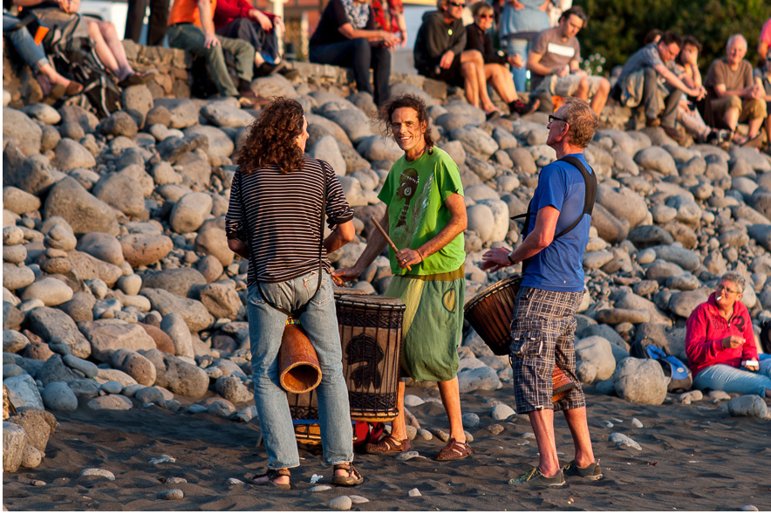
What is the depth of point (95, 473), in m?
9.22
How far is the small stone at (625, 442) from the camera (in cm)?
1164.1
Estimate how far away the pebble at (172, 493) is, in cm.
853.1
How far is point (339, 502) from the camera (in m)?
8.40
